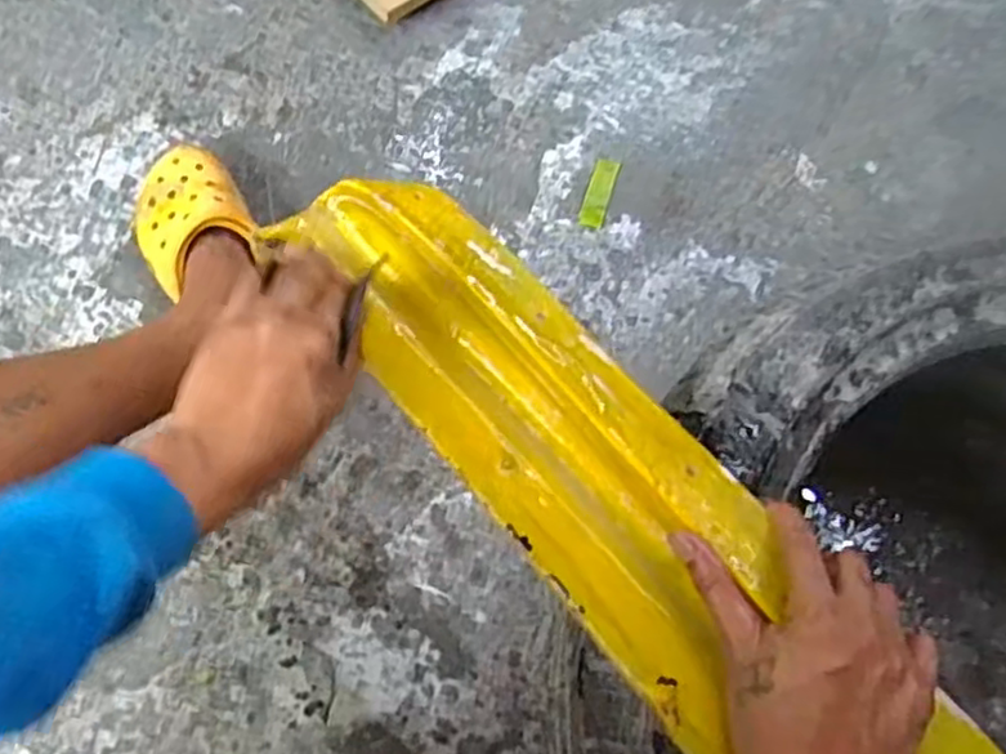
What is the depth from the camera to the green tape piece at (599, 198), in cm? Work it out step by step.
Edges: (609, 159), (588, 228)
True size across the view ≈ 7.5 cm
Size in the image = √((609 − 588)² + (228 − 159)²) = 72 px
Focal length ≈ 860 px
Distance = focal length × true size / size in the image = 860 × 7.5 / 72 = 89.6 cm
